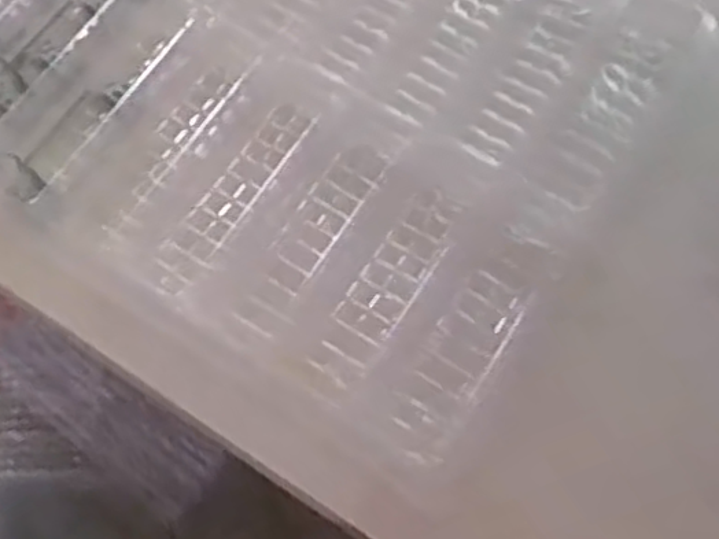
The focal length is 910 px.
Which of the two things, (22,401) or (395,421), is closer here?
(395,421)

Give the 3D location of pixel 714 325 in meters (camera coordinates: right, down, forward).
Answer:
(0.185, 0.029, 0.501)

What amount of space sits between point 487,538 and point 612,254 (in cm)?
16.7

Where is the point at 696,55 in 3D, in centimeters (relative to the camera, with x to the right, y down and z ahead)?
(19.9, -12.8, 55.8)

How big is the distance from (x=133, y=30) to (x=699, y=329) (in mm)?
379

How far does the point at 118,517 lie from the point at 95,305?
0.689 m

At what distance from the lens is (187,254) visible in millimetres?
513

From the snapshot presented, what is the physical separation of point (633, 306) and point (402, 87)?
0.611ft

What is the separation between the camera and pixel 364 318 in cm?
50.3

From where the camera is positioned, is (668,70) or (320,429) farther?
(668,70)

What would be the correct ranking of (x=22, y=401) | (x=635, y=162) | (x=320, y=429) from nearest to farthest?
1. (x=320, y=429)
2. (x=635, y=162)
3. (x=22, y=401)

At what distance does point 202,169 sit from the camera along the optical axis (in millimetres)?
533

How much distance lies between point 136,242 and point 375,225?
13.8 centimetres

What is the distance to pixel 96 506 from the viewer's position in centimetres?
111.1

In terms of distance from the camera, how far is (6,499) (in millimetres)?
1134

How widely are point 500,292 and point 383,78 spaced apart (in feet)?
0.500

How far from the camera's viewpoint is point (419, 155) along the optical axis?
0.537 m

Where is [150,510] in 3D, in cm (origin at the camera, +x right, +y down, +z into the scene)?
(-25.6, 29.4, 110.1)

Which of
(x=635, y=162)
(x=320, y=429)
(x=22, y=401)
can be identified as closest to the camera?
(x=320, y=429)

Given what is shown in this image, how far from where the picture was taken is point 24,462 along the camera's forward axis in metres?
1.132

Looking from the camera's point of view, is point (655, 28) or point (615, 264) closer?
point (615, 264)

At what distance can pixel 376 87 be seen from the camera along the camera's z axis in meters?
0.556

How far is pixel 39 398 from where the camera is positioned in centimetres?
113.6
